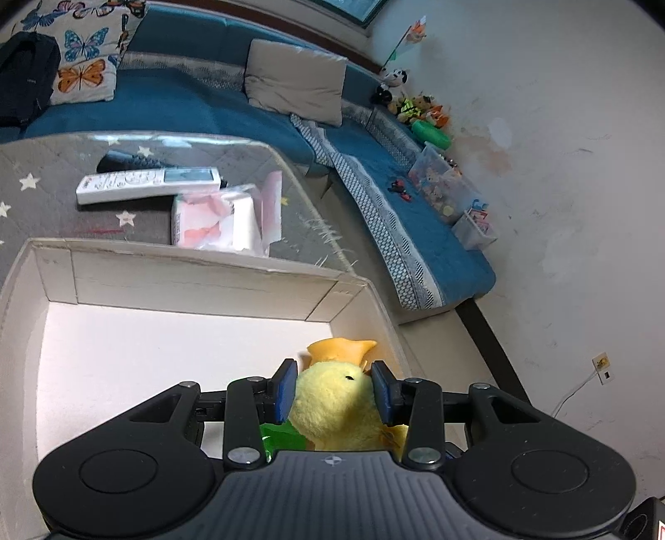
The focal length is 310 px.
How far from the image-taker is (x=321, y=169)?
1.367 m

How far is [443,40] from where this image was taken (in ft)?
5.048

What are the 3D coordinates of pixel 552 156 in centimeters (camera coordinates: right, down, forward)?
(119.6, -75.9, 126.4)

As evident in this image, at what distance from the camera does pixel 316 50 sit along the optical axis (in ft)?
4.437

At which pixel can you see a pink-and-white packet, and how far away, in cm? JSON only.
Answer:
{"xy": [216, 224], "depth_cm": 24.5}

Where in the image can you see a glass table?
(291, 175)

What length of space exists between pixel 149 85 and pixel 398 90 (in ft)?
5.346

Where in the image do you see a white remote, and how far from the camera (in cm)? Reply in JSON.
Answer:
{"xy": [146, 185], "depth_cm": 24.9}

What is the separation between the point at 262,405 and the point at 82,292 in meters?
0.188

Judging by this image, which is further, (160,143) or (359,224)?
(359,224)

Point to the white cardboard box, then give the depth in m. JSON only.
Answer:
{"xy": [187, 287], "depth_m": 0.215}

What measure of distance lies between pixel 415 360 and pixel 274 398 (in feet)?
0.983

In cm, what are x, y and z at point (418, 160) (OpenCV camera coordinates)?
(47.3, -76.0, 158.7)

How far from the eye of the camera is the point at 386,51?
74.36 inches

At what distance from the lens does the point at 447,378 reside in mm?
1454

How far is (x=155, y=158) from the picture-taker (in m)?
0.313

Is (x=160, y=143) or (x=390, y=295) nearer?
(x=160, y=143)

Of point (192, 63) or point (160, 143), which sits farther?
point (192, 63)

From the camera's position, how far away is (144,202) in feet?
0.911

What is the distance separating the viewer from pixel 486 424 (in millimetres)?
70

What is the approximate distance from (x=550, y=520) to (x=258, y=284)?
0.233 m

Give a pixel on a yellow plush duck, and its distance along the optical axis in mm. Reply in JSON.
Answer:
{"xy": [337, 411], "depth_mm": 137}
